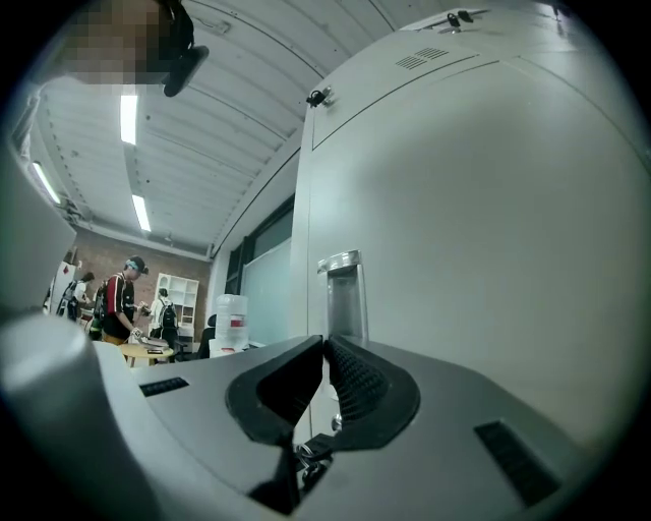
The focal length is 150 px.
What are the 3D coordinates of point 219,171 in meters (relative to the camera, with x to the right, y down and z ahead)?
(-1.386, -1.131, 1.610)

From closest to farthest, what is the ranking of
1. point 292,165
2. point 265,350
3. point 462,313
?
point 462,313, point 265,350, point 292,165

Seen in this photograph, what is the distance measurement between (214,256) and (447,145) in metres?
4.535

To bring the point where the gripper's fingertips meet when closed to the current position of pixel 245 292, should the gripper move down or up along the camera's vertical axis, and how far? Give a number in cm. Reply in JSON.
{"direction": "down", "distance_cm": 50.3}

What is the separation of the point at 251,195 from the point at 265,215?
1.231 feet

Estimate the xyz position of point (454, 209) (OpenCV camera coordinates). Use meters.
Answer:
(0.068, -0.026, 0.065)

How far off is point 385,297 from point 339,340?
4.2 centimetres

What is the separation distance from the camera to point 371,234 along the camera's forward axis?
0.365 feet

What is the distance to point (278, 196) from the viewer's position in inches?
72.60

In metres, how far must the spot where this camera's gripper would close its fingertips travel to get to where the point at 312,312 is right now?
0.021

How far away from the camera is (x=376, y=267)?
10.5cm

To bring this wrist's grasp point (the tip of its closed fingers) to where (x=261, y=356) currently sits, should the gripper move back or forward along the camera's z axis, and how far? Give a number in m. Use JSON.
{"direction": "back", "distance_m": 0.037}

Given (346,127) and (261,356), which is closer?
(261,356)

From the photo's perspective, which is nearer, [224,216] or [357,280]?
[357,280]

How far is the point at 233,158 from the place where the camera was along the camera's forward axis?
4.873 ft

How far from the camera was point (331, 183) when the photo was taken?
0.145 m

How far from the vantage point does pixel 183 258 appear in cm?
297.3

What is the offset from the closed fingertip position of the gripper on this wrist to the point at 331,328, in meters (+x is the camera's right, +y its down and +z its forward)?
(0.011, 0.000, 0.005)

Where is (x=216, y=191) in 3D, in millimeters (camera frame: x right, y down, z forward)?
(-1647, -1000, 1921)

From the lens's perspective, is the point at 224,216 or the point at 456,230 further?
the point at 224,216

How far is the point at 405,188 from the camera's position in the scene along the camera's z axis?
102 mm

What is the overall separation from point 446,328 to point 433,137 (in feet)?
0.396

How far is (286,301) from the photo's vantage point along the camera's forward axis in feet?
4.816

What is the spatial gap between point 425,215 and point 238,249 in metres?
3.367

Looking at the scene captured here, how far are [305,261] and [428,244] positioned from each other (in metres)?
0.102

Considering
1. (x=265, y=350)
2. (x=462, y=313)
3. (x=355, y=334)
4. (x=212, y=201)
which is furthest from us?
(x=212, y=201)

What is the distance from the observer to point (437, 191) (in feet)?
0.244
